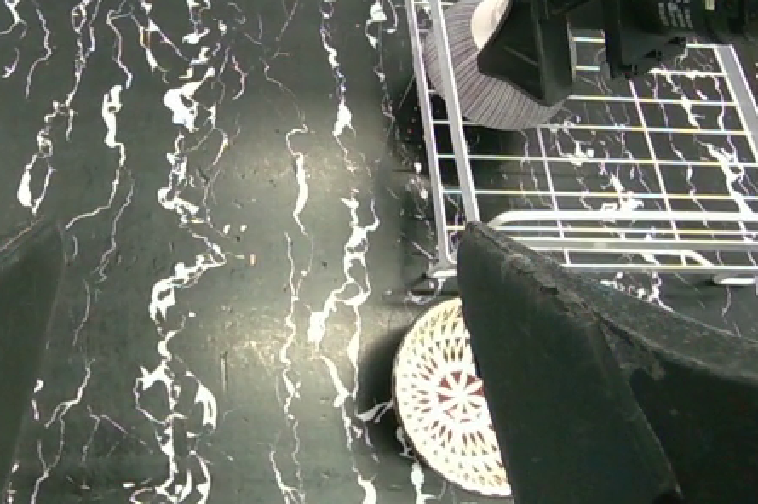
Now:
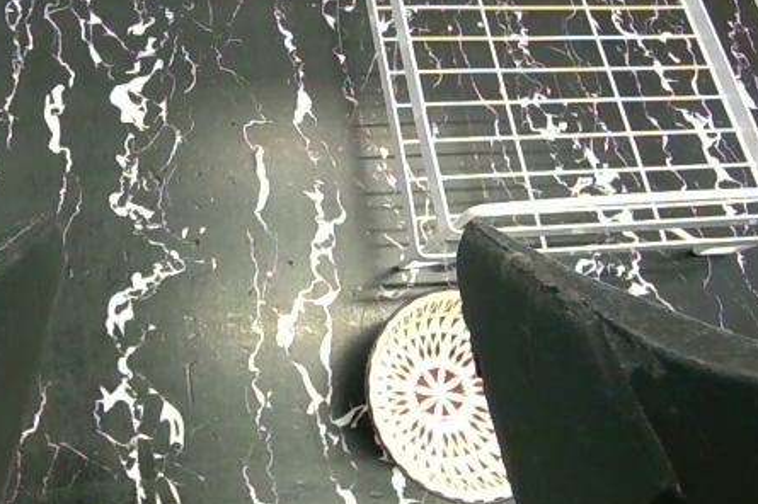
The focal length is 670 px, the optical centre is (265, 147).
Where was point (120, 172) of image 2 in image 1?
[169, 169]
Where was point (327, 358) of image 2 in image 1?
[355, 355]
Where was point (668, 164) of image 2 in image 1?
[691, 194]
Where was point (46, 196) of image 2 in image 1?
[100, 187]
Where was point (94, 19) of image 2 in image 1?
[152, 27]
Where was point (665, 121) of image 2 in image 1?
[689, 154]
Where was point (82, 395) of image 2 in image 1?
[124, 373]
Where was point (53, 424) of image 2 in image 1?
[96, 397]
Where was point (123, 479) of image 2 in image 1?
[158, 454]
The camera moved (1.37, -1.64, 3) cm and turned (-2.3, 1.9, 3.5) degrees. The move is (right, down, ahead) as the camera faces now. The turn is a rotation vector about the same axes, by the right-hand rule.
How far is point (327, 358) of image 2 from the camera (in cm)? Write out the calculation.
Match in image 1: (355, 355)
Lens distortion: small
Corrected for the turn = (355, 355) rotated by (2.3, -1.9, -3.5) degrees = (343, 320)
Disparity in y = 320 − 358 = -38 px
Pixels from centre = 320 − 147 = 173 px
Depth = (focal length × move down − pixels from centre × move ahead) ÷ disparity = (670 × (-1.64) − 173 × 3) ÷ (-38) = (-1098.8 − 519) ÷ (-38) = -1617.8 ÷ (-38) = 42.6 cm
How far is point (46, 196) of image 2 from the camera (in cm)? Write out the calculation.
Match in image 1: (100, 187)
Lens distortion: small
Corrected for the turn = (100, 187) rotated by (2.3, -1.9, -3.5) degrees = (79, 171)
Disparity in x = 79 − 46 = 33 px
Pixels from centre = 79 − 265 = -186 px
Depth = (focal length × move right − pixels from centre × move ahead) ÷ disparity = (670 × 1.37 − (-186) × 3) ÷ 33 = (917.9 − (-558)) ÷ 33 = 1475.9 ÷ 33 = 44.7 cm
